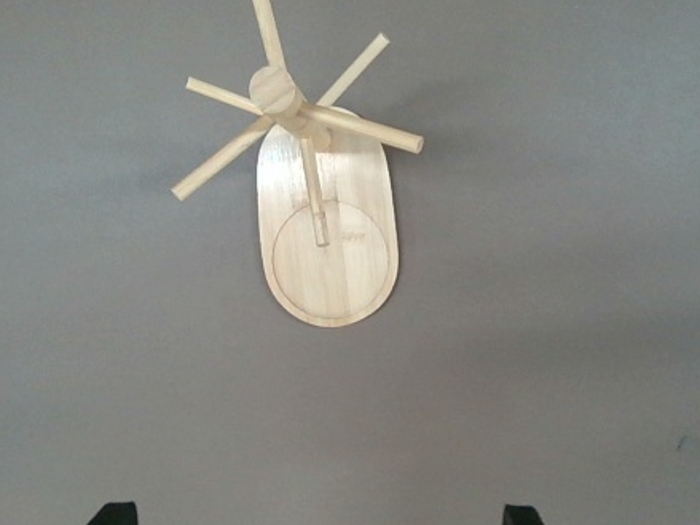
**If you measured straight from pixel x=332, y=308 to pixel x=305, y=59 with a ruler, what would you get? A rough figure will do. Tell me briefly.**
approx 25 cm

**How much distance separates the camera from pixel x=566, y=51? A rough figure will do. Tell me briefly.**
61 cm, roughly.

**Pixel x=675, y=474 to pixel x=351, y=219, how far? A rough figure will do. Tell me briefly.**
About 44 cm, straight-line.

